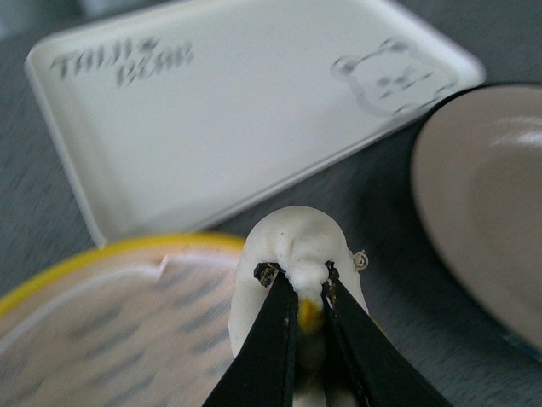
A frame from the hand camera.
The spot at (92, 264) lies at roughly 18.3 centimeters from the camera.
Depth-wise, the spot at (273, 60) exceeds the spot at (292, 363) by 29.1 centimeters.
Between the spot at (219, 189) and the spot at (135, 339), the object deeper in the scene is the spot at (219, 189).
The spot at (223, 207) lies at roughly 24.8 centimeters from the camera.
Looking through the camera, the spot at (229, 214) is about 24.6 centimeters away.
